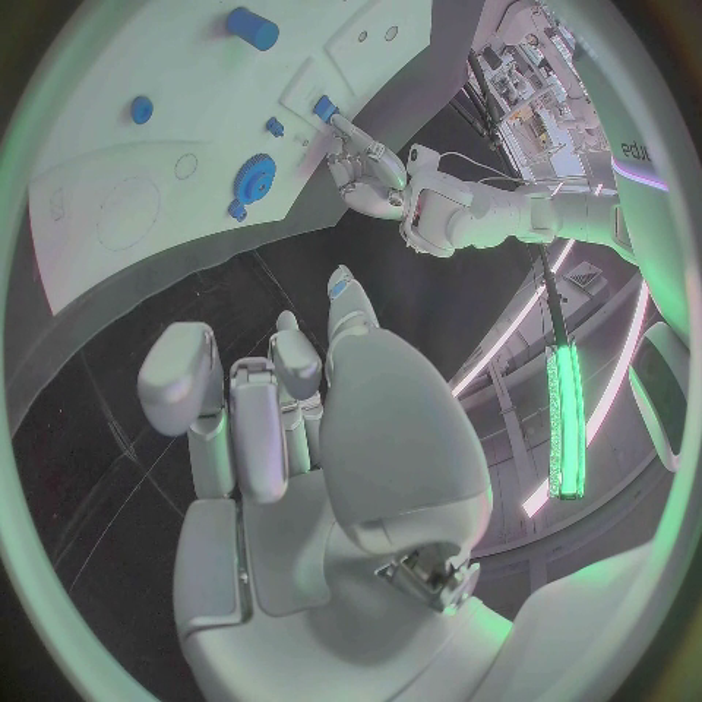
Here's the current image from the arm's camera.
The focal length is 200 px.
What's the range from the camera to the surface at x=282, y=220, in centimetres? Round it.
39 cm

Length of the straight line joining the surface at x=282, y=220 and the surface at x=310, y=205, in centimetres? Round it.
9 cm

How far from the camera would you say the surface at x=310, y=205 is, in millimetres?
443 mm

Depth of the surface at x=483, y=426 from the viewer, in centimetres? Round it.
245 cm

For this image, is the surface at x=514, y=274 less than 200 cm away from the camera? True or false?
true

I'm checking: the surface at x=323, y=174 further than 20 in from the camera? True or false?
false

